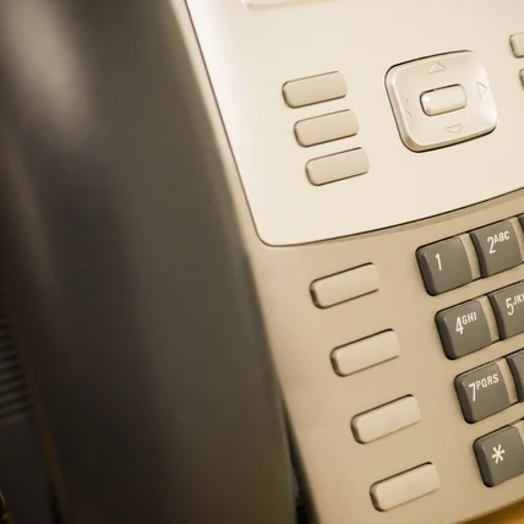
Quick one: depth of the gray number key @ column 481, row 392? Measure in inches. 11.3
Quick sanity check: the rectangular side button @ column 344, row 285 more than 6 inches out from the camera? yes
Camera-to-surface at column 371, row 77 range? Measure in inches. 11.4
Is the surface at column 44, row 134 or the surface at column 509, row 414 the nearer one? surface at column 44, row 134
The rectangular side button @ column 344, row 285 to the gray number key @ column 481, row 392, how far? Measure in inches. 1.8
Estimate how far the surface at column 371, row 77 lies from the surface at column 509, row 414 in the physical scene. Measure in inches. 3.7
From where this photo was taken, how far away is the surface at column 255, row 64? Measure in inches. 10.9
Taking depth into account, what's the distance between the surface at column 44, row 134 and the surface at column 255, row 64? Measure in inches. 2.4
